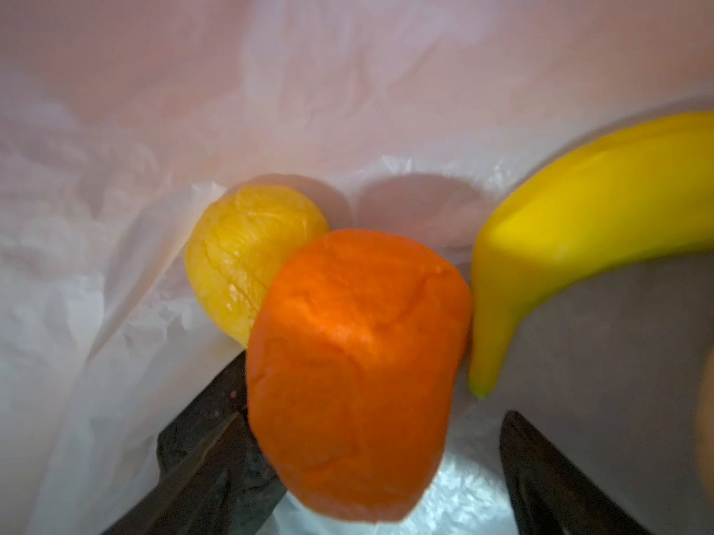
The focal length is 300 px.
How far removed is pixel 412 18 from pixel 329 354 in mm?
143

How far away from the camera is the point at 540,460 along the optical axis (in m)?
0.074

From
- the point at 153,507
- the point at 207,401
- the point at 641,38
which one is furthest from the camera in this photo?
the point at 207,401

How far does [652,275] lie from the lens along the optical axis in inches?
3.24

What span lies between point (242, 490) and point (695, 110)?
0.176m

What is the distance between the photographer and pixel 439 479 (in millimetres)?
111

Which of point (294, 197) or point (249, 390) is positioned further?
point (294, 197)

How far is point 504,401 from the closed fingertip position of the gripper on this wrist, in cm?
4.7

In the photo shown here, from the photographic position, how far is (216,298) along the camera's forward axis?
4.39 inches

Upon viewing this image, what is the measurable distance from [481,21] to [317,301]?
122 millimetres

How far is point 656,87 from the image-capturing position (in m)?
0.084

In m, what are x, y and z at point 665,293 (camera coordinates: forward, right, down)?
(0.081, 0.087, 0.007)

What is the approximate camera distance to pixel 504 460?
9.3 centimetres

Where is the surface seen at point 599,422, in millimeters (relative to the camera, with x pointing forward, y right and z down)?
(87, 73, 43)

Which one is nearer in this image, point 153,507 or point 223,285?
point 153,507

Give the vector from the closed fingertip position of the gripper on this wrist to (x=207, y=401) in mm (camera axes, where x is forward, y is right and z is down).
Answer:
(24, -62, -1)

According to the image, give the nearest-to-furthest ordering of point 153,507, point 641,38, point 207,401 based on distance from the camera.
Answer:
point 153,507 → point 641,38 → point 207,401

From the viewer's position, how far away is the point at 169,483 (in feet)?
0.227

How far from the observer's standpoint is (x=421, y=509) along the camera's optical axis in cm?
11.4

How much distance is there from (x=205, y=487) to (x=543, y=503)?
8.6cm

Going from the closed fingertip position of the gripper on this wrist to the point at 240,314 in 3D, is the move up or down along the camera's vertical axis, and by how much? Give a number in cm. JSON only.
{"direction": "up", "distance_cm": 3.4}

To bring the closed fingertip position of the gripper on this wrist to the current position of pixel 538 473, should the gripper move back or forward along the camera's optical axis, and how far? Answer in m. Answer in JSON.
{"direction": "back", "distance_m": 0.022}

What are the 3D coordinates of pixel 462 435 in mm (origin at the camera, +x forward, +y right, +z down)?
(108, 38, 56)

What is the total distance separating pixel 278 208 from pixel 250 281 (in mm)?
27

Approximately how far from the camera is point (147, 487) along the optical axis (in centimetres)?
21.2

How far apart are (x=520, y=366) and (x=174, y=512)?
101 millimetres

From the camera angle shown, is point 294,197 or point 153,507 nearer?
point 153,507
